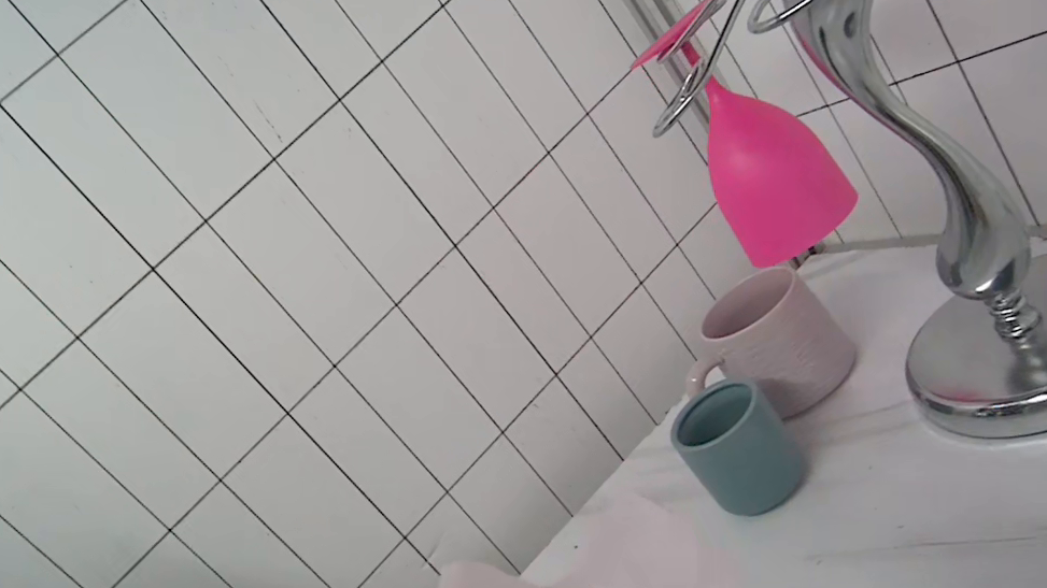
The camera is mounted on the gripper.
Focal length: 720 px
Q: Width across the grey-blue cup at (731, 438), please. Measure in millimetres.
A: 71 mm.
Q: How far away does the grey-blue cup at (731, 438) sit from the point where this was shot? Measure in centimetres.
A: 51.5 cm.
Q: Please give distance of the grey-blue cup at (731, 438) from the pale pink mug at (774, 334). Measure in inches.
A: 4.1 in.
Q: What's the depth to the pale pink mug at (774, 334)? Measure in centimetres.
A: 57.1 cm.
